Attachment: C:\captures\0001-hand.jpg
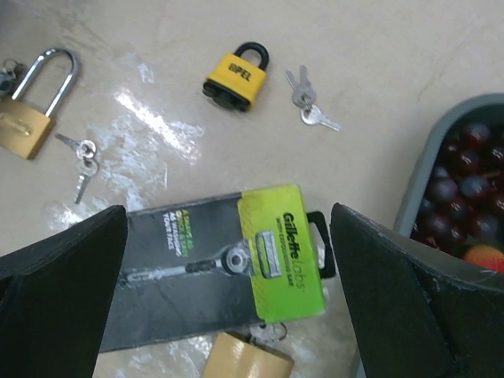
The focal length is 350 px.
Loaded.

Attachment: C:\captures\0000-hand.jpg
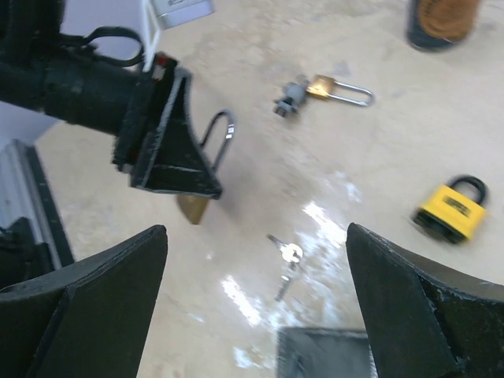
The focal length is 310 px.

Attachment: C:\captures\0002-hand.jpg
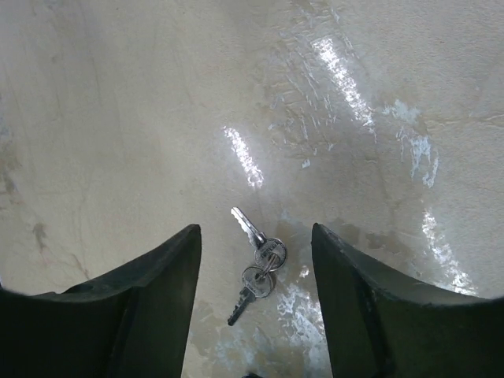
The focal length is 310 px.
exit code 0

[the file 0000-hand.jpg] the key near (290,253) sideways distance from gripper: 37 millimeters right.
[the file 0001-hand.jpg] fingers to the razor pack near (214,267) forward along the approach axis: 28 millimeters.
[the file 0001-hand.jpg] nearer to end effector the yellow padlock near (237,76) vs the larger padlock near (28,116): The yellow padlock.
